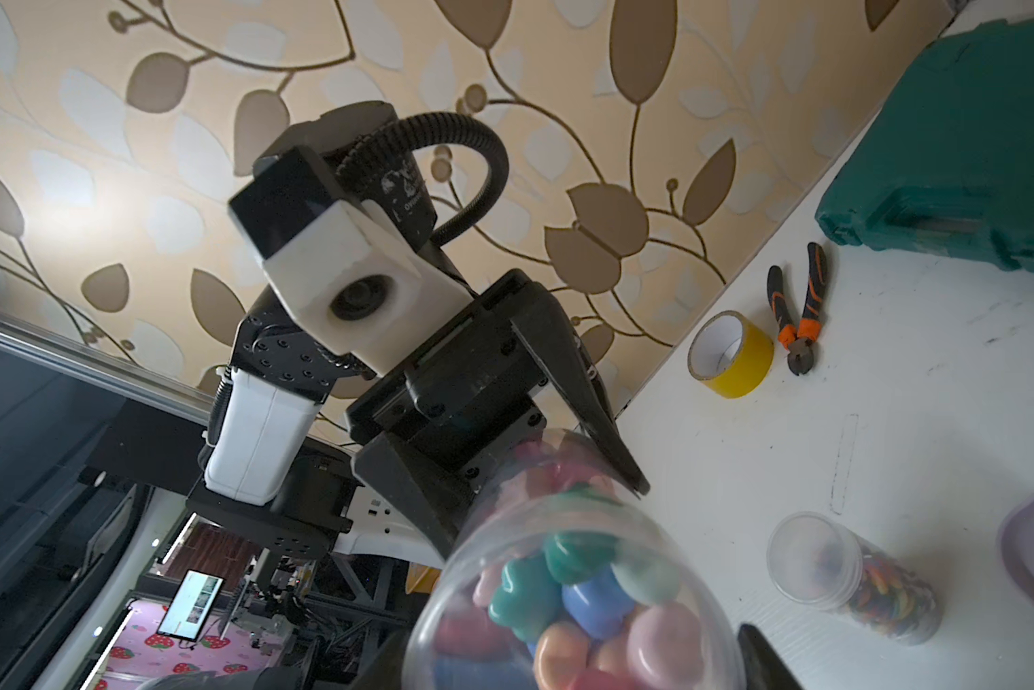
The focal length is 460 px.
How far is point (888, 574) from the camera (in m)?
0.289
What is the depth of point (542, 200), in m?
0.638
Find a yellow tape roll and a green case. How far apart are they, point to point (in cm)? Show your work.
Yellow tape roll: at (735, 369), depth ~ 52.5 cm
Green case: at (1025, 157), depth ~ 33.3 cm
Gap in the image plane ~ 19.2 cm
Depth gap = 52.5 - 33.3 = 19.2 cm
Distance = sqrt(gap in the image plane**2 + depth gap**2) = sqrt(19.2**2 + 19.2**2) = 27.2 cm
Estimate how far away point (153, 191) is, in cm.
59.3
